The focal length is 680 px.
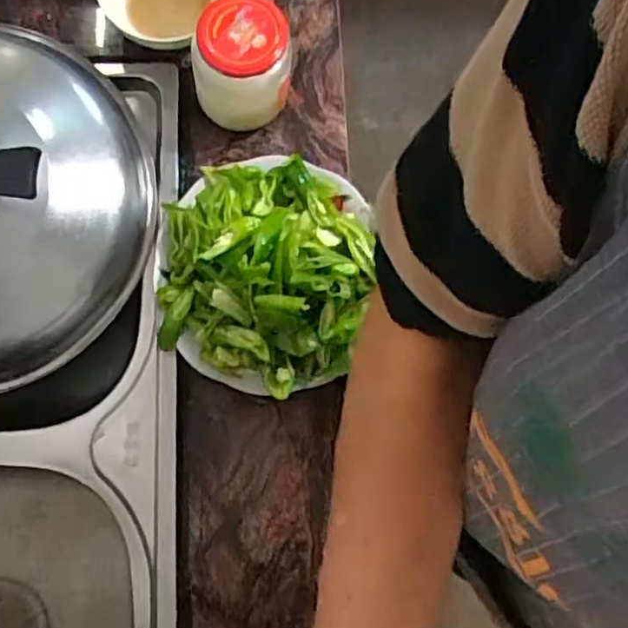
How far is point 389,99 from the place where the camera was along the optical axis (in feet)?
5.446

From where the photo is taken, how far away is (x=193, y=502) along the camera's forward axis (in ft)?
1.924

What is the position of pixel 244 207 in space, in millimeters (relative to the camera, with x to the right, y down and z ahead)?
(-58, -89, 543)

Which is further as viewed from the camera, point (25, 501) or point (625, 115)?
point (25, 501)

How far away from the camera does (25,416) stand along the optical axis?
2.361ft

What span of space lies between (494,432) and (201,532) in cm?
34.4

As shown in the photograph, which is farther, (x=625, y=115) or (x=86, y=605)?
(x=86, y=605)

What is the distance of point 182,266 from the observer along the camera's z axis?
1.844 feet

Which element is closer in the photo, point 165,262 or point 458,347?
point 458,347

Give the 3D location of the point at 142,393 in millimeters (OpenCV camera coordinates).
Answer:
(-150, 66, 582)

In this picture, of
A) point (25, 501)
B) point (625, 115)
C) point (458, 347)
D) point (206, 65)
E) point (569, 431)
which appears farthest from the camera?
point (25, 501)

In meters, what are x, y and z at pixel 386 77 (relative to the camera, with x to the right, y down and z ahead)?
(0.175, -0.585, 1.630)

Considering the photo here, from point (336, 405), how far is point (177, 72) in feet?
1.113

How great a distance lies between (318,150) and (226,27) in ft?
0.512

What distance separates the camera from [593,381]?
23.1 centimetres

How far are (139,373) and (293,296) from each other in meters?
0.162

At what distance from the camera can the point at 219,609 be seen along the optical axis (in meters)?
0.567

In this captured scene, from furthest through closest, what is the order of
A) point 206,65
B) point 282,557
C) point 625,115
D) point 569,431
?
1. point 282,557
2. point 206,65
3. point 569,431
4. point 625,115

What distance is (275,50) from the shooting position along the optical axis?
0.515 meters

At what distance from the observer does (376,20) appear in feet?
5.047

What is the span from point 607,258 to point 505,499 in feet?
0.473

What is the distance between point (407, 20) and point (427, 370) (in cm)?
141.6

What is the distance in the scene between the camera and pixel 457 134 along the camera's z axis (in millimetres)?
299
